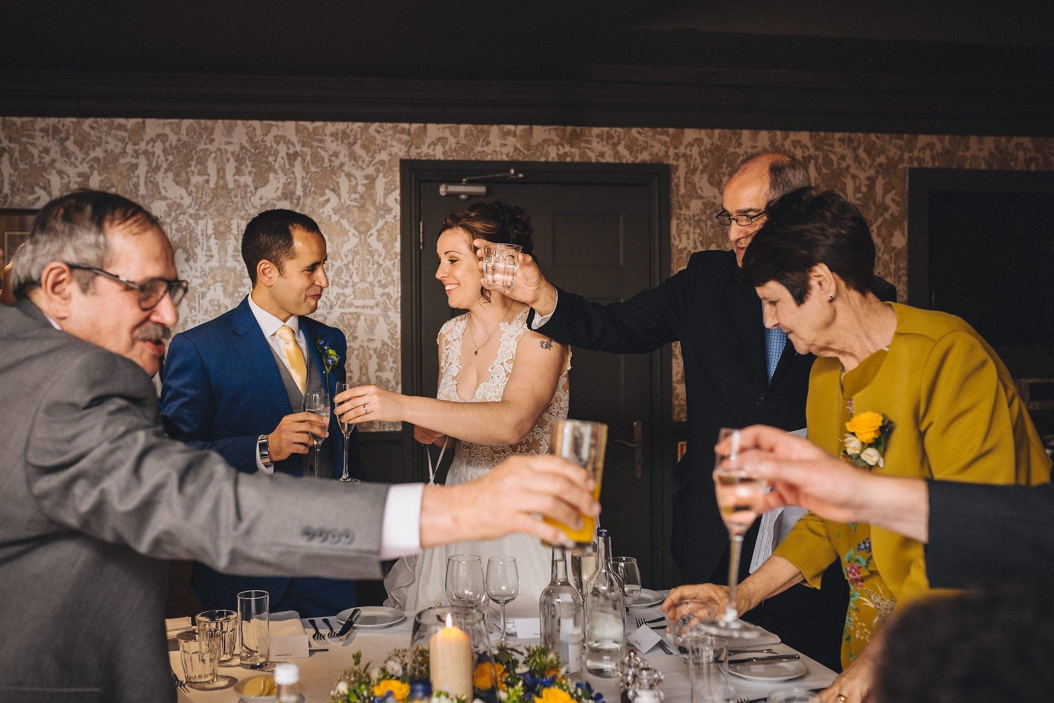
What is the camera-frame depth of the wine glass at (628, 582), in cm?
201.6
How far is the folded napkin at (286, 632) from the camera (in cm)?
196.2
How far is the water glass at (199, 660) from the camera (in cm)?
171.6
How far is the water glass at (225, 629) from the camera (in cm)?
178.9
